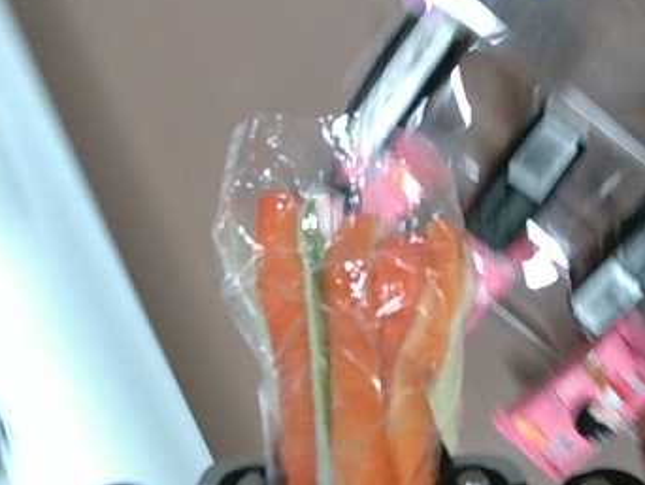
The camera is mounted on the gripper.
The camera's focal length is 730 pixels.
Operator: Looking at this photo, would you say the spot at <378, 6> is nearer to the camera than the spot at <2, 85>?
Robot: Yes.
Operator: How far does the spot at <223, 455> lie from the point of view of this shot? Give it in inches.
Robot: 25.4
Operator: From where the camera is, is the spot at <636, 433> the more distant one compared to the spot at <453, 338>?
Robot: Yes.
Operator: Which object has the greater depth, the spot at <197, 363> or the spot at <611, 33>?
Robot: spot at <197, 363>
